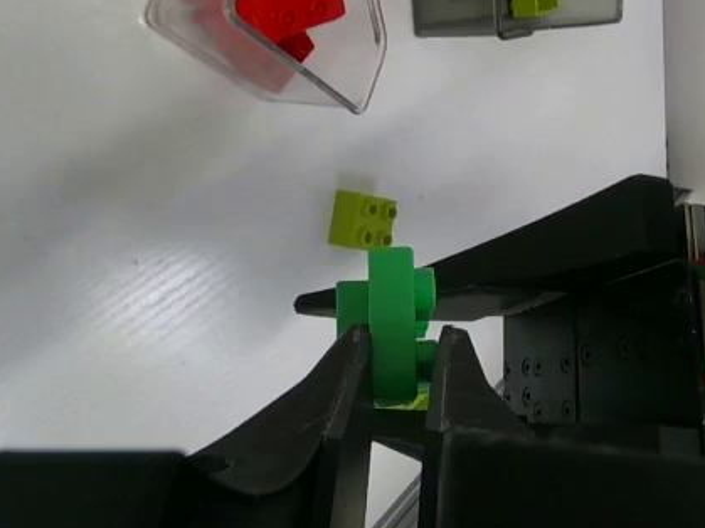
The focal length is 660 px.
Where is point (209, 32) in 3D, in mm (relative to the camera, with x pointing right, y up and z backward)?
(-58, 95, -278)

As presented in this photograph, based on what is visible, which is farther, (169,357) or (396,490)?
(169,357)

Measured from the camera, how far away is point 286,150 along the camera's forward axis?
0.349 meters

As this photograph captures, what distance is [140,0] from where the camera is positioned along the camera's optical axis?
282 millimetres

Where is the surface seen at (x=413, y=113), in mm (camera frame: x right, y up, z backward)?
(38, 94, -413)

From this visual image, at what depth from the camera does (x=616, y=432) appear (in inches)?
6.21

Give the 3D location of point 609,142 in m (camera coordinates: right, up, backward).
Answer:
(0.250, 0.119, -0.623)

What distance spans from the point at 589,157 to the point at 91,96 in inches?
18.10

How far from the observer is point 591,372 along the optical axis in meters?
0.186

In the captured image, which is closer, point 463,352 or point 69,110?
point 463,352

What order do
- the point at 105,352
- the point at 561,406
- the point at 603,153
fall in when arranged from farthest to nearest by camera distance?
the point at 603,153 > the point at 105,352 > the point at 561,406

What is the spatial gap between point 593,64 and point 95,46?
0.446m

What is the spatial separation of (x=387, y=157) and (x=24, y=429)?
0.239m

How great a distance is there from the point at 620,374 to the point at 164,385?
0.723 ft

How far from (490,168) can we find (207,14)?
279 mm

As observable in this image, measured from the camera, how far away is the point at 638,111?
2.166 feet

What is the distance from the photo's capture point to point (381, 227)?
38.2 cm

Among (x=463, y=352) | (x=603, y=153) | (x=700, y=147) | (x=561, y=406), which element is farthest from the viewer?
(x=700, y=147)

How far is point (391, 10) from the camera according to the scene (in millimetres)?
385

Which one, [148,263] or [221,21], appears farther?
[148,263]

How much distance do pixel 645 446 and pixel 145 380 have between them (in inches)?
9.20

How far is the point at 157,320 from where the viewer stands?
0.313 m

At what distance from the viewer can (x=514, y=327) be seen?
0.759ft
